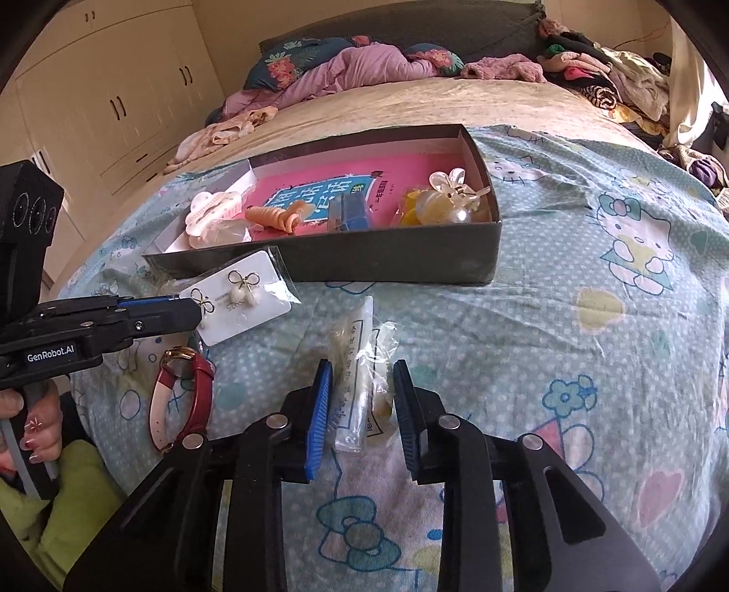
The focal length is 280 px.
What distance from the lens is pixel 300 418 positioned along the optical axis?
0.263 feet

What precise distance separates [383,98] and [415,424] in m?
0.897

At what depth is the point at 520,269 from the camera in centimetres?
14.8

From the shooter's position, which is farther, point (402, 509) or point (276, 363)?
point (276, 363)

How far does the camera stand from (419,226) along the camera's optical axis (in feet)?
0.429

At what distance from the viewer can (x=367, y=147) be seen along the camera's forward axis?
1.007 feet

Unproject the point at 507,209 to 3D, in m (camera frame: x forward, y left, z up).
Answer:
(0.189, -0.113, 0.070)

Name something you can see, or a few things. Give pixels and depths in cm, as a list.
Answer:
- red watch (182, 395): 15.0 cm
- dark box (396, 261): 15.2 cm
- earring card packet (239, 298): 15.1 cm
- narrow packet (359, 377): 10.3 cm
- bedspread (569, 329): 11.4 cm

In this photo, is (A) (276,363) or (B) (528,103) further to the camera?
(B) (528,103)

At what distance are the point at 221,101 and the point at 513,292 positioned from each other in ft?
10.470

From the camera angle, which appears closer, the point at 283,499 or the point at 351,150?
the point at 283,499

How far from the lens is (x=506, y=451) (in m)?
0.066

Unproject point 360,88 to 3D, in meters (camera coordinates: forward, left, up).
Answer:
(1.080, 0.009, 1.028)

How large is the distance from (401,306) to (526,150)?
264mm

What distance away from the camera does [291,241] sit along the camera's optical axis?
0.153 meters

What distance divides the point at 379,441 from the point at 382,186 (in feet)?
0.703

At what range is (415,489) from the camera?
3.70 inches

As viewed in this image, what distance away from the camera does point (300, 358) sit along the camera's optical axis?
0.151 meters
